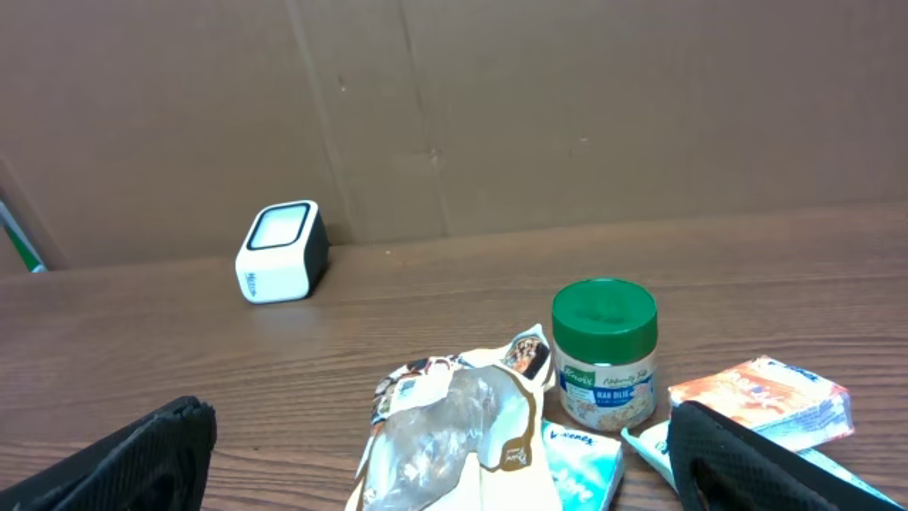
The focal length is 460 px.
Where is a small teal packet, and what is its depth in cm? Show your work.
Pixel: (585, 456)
Edges: (549, 465), (623, 465)
Span in pixels = 623 - 549 = 74 px
Physical span ≈ 4.1 cm
Distance from the camera = focal length * physical span / span in pixels = 460 * 4.1 / 74 = 25.5 cm
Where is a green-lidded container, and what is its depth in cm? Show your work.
Pixel: (603, 307)
Edges: (556, 354), (654, 354)
Span in pixels = 654 - 556 = 98 px
Physical span ≈ 5.9 cm
Distance from the camera = focal length * physical span / span in pixels = 460 * 5.9 / 98 = 27.7 cm
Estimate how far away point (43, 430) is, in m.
0.419
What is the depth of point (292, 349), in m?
0.465
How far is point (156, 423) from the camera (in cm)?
7.7
